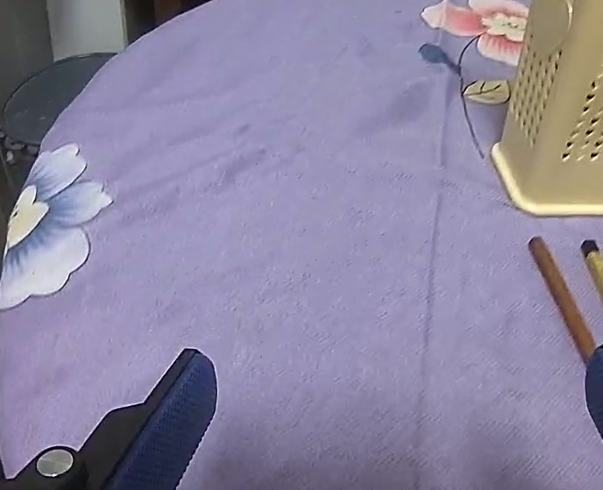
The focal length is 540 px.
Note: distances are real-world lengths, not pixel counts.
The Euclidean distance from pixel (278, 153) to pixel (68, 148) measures 12 centimetres.
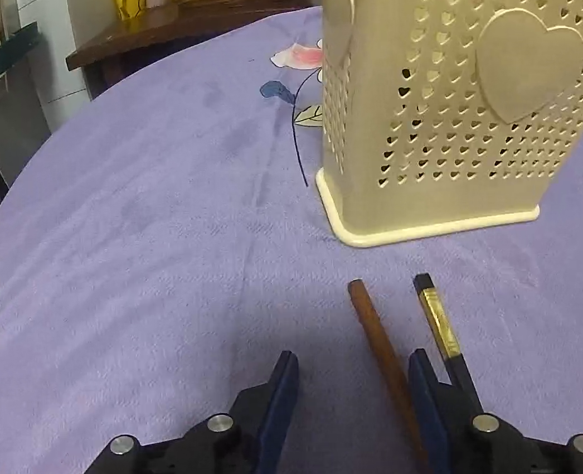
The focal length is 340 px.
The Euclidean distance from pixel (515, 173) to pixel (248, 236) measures 14 centimetres.
